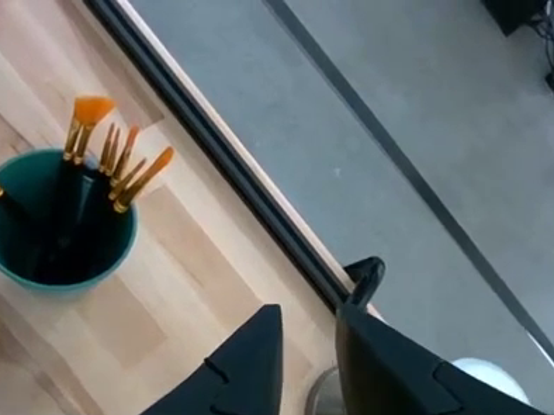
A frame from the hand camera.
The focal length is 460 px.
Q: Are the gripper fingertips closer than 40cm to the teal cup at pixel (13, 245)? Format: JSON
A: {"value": true}
